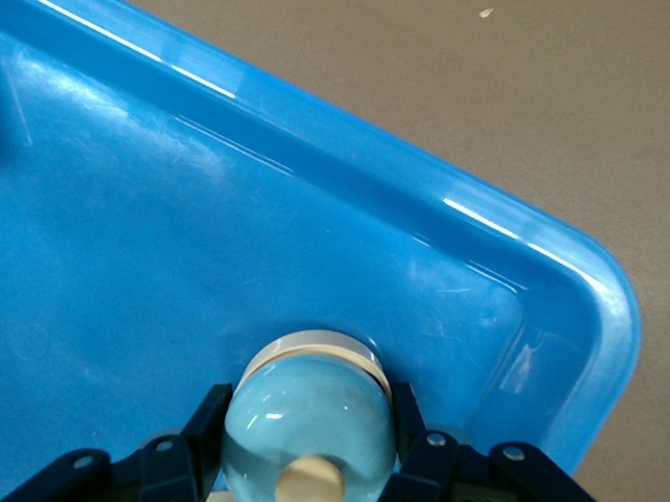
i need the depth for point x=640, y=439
0.157 m
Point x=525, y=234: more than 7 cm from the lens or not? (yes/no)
yes
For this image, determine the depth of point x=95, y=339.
0.164 m
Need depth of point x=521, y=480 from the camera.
0.094 m
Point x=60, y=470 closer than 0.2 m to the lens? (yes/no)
yes
